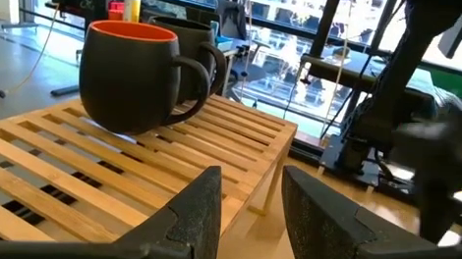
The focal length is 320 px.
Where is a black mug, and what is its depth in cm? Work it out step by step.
Position in the image: (132, 61)
Endpoints: (80, 77), (208, 77)
Apparent size = 208 - 80 = 128 px
Real size: about 13.0 cm
Distance from the camera = focal length * real size / apparent size = 320 * 13.0 / 128 = 32.5 cm
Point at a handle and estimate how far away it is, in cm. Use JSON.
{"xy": [182, 61], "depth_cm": 31.8}
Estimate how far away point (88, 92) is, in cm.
31.9
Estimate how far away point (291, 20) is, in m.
3.306
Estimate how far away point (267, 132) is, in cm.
43.4
